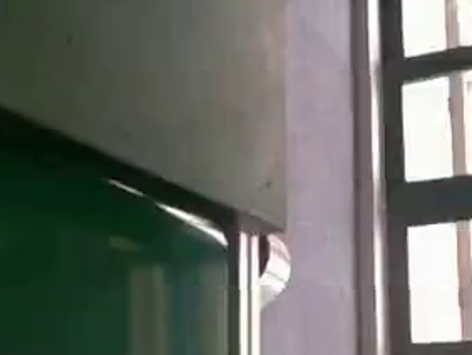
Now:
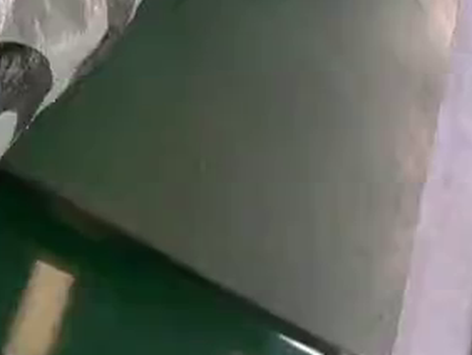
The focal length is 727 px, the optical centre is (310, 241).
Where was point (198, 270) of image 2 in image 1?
[87, 141]
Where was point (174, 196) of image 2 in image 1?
[48, 68]
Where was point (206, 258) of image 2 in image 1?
[92, 129]
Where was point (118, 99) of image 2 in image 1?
out of view
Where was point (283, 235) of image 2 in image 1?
[162, 104]
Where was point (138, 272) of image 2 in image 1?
[26, 151]
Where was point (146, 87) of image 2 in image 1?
out of view
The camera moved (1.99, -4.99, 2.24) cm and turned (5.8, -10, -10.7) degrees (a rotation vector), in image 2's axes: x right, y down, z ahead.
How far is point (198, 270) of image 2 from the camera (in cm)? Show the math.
Same point in image 1: (87, 141)
Lens distortion: small
Without the rotation = (87, 141) rotated by (-5.8, 10, 10.7) degrees = (236, 191)
Disparity in y = 191 - 270 = -79 px
Pixels from centre = 191 - 241 = -50 px
Depth = (focal length × move down - pixels from centre × move ahead) / disparity = (727 × (-4.99) - (-50) × 2.24) / (-79) = (-3627.73 - (-112)) / (-79) = -3515.73 / (-79) = 44.5 cm
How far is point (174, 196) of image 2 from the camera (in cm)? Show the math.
Same point in image 1: (48, 68)
Lens distortion: small
Without the rotation = (48, 68) rotated by (-5.8, 10, 10.7) degrees = (215, 118)
Disparity in y = 118 - 196 = -78 px
Pixels from centre = 118 - 241 = -123 px
Depth = (focal length × move down - pixels from centre × move ahead) / disparity = (727 × (-4.99) - (-123) × 2.24) / (-78) = (-3627.73 - (-275.52)) / (-78) = -3352.21 / (-78) = 43.0 cm
